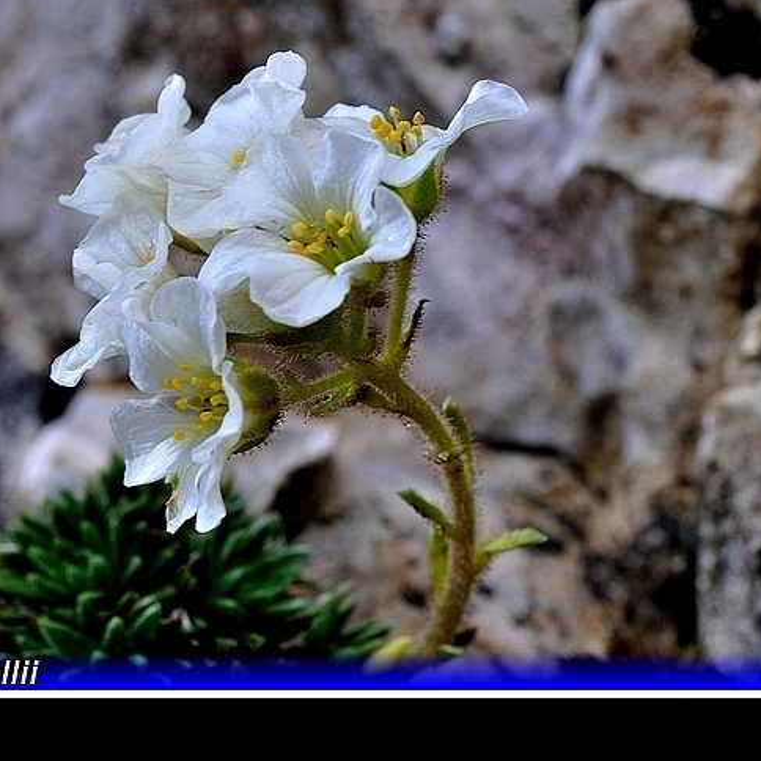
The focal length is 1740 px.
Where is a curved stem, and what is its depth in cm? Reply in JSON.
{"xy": [458, 497], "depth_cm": 15.2}
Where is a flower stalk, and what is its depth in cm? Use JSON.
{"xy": [274, 293], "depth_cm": 13.3}
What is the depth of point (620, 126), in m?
0.226
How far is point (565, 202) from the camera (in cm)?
23.8
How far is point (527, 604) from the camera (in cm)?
21.1
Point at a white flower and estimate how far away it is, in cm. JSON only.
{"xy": [181, 403], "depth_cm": 14.0}
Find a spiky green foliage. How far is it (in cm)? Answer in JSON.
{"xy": [131, 588], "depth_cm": 17.6}
